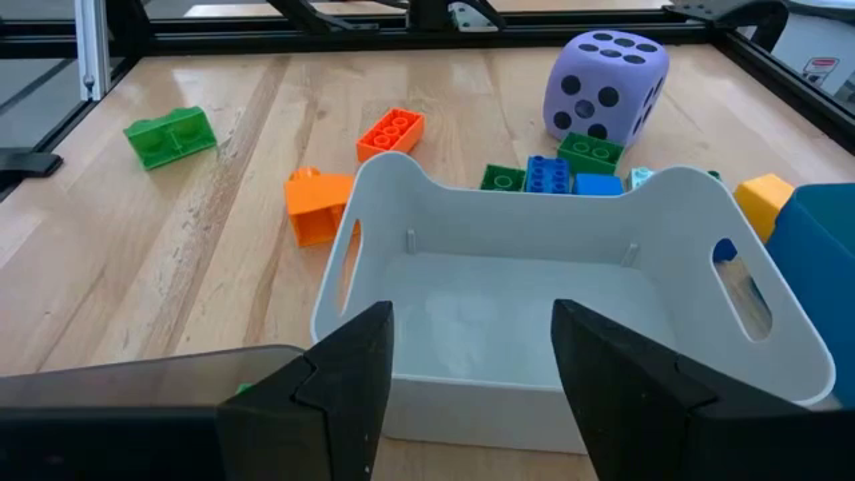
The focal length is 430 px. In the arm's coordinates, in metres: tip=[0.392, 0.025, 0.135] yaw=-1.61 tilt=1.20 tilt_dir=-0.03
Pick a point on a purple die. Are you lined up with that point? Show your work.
Purple die: pixel (601, 83)
Going straight down, the gripper lands: below the picture
Offset right in the picture ≈ 0.124 m
Offset up in the picture ≈ 0.269 m
Picture right, in the arm's axes = (cos(yaw), sin(yaw)) = (cos(-1.61), sin(-1.61)) = (-0.039, -0.999)
Picture up, in the arm's axes = (-sin(yaw), cos(yaw)) = (0.999, -0.039)
Move = offset right × picture right + offset up × picture up = 0.124 × (-0.039, -0.999) + 0.269 × (0.999, -0.039) = (0.264, -0.134) m
Target = tip + move = (0.392, 0.025) + (0.264, -0.134) = (0.656, -0.109) m
Distance to move = √(0.264² + (-0.134)²) = 0.296 m
Lined up (within 0.02 m)? 0.296 ≥ 0.02, so no
